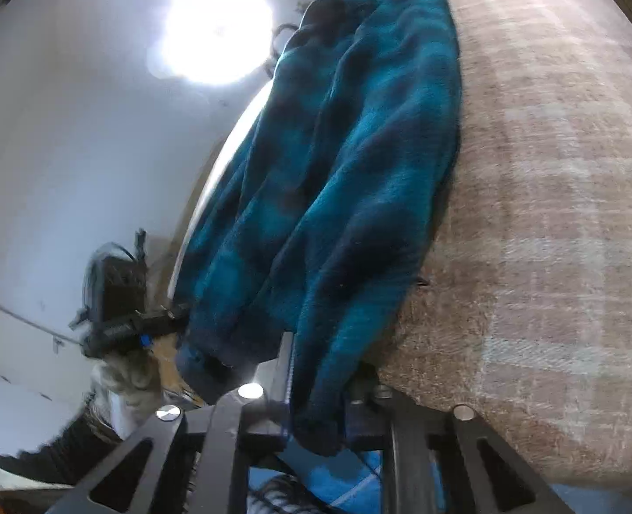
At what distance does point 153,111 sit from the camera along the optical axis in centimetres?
200.4

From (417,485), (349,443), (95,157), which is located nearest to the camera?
(417,485)

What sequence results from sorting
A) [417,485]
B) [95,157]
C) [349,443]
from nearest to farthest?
[417,485] < [349,443] < [95,157]

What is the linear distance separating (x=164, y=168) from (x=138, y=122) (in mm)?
571

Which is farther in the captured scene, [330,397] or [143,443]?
[330,397]

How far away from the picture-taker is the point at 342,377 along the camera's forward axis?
0.285 ft

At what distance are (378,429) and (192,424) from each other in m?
0.055

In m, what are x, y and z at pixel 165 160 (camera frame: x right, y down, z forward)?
(-1.461, -0.958, 2.225)

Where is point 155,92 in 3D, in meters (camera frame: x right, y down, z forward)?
(-1.530, -1.602, 1.903)

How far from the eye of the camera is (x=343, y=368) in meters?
0.087

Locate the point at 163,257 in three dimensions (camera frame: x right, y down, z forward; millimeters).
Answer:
(-1432, -5, 2252)

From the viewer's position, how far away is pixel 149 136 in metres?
2.068

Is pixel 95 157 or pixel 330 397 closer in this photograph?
pixel 330 397

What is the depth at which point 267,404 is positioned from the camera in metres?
0.073

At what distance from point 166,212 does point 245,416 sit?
8.890ft

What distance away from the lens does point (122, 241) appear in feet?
6.647

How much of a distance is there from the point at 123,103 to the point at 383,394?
2.940 meters

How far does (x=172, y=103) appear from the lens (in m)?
2.068

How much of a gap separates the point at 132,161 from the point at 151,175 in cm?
24.8

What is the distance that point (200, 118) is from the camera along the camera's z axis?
2287mm

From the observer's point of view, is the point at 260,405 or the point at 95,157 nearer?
the point at 260,405

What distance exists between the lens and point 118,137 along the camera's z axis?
186.3cm

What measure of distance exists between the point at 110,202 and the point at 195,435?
2.665 m
